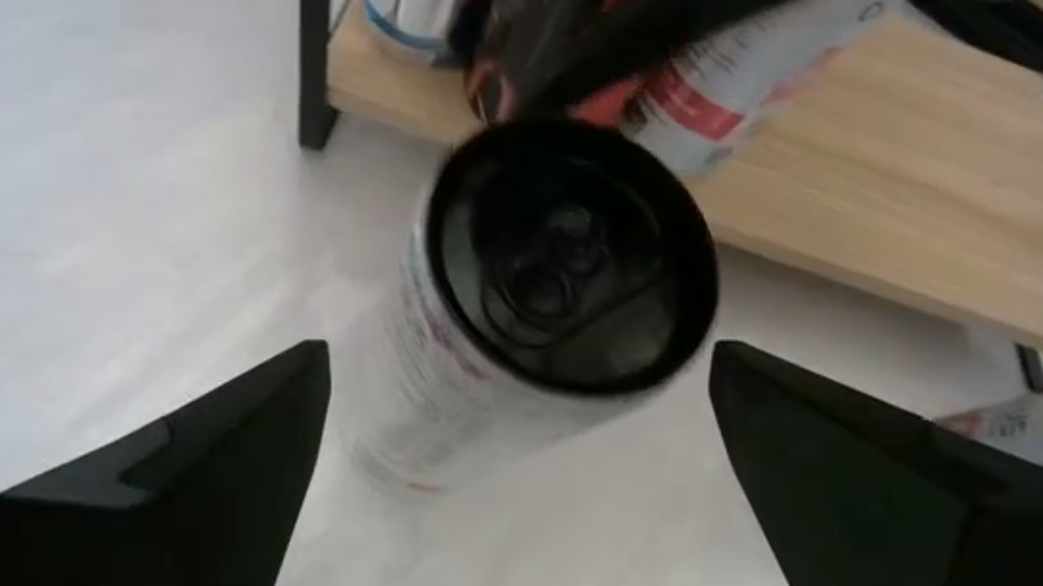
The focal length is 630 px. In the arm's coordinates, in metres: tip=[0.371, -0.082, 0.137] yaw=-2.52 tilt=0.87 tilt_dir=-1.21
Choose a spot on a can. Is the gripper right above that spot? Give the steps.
Can: pixel (544, 319)
Spot straight below the gripper: (516, 365)
Error right in the picture ~ 0.000 m
Error up in the picture ~ 0.004 m
Picture right, in the arm's axes = (cos(yaw), sin(yaw)) = (cos(-2.52), sin(-2.52)) = (-0.813, -0.582)
Picture up, in the arm's axes = (-sin(yaw), cos(yaw)) = (0.582, -0.813)
Move = error right * picture right + error up * picture up = 0.000 * (-0.813, -0.582) + 0.004 * (0.582, -0.813) = (0.002, -0.003) m
New position = tip + move = (0.371, -0.082) + (0.002, -0.003) = (0.373, -0.085) m
Distance to move = sqrt(0.002**2 + (-0.003)**2) = 0.004 m
Lined up (within 0.02 m)? 0.004 < 0.02, so yes
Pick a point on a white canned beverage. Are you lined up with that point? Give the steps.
White canned beverage: pixel (1020, 425)
Spot straight below the gripper: (516, 365)
Error right in the picture ~ 0.173 m
Error up in the picture ~ 0.006 m (measured parallel to the ground, though from here the point appears below the landing spot)
Picture right, in the arm's axes = (cos(yaw), sin(yaw)) = (cos(-2.52), sin(-2.52)) = (-0.813, -0.582)
Picture up, in the arm's axes = (-sin(yaw), cos(yaw)) = (0.582, -0.813)
Move = error right * picture right + error up * picture up = 0.173 * (-0.813, -0.582) + 0.006 * (0.582, -0.813) = (-0.137, -0.106) m
New position = tip + move = (0.371, -0.082) + (-0.137, -0.106) = (0.234, -0.188) m
Distance to move = sqrt((-0.137)**2 + (-0.106)**2) = 0.173 m
Lined up (within 0.02 m)? 0.173 >= 0.02, so no
